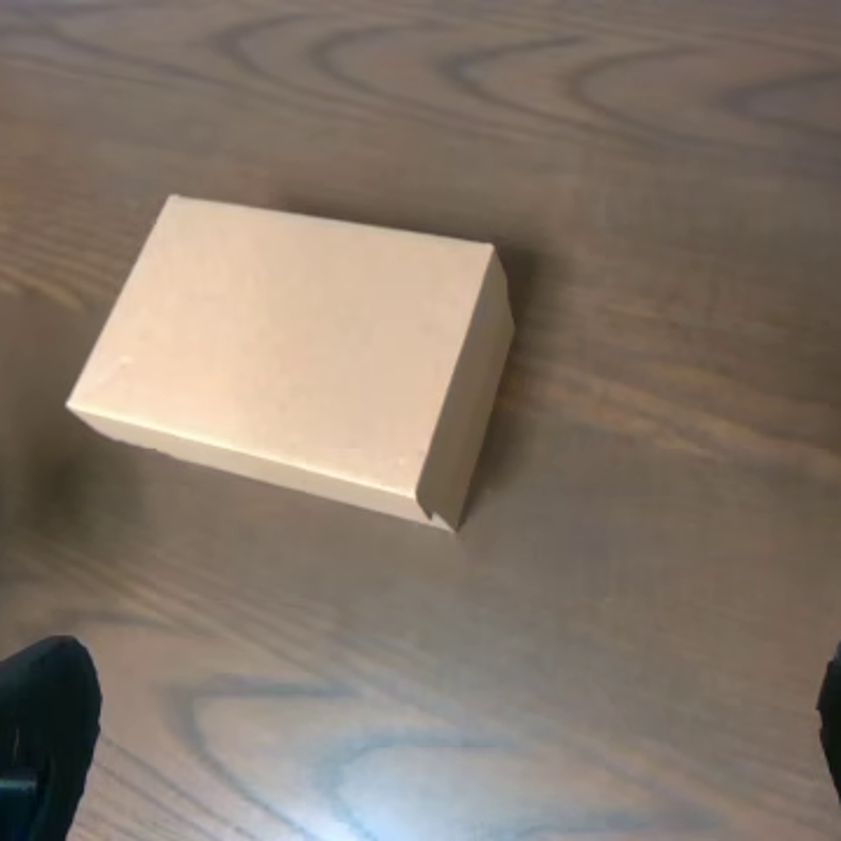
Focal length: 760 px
Is the box located at (302, 349) less than 20 centimeters from the gripper's fingertips? Write 1 for yes and 0 for no.
0
